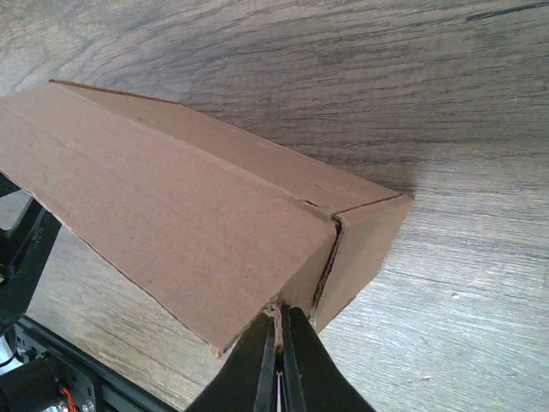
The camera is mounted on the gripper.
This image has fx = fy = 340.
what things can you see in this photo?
a cardboard box, black gripper fingers, some black robot parts and a wood-look surface
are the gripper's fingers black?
yes, they're black
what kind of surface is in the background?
a greyish-brown wood-grain surface
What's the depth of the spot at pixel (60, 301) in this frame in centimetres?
Approx. 41.9 cm.
